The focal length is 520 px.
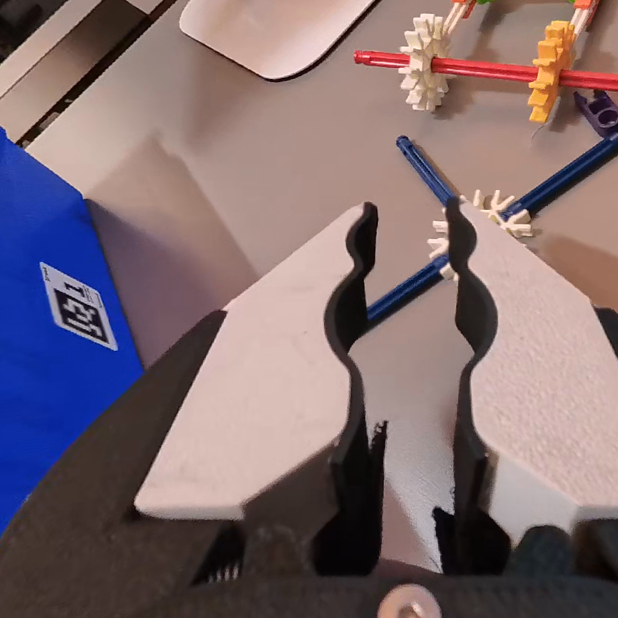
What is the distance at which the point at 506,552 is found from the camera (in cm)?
13.9

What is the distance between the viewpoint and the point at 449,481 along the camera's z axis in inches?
6.10

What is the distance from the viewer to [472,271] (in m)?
0.099

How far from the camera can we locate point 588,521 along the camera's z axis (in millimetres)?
59

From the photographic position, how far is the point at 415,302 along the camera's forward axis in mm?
185

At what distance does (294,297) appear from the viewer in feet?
0.328

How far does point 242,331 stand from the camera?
0.095 metres

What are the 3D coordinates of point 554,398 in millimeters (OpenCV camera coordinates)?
(37, 13, 72)

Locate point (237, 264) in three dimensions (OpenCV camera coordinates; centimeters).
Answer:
(-2.9, -2.2, 24.5)

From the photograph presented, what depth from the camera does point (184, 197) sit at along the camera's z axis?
0.290 m

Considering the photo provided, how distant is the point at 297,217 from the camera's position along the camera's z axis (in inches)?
9.30
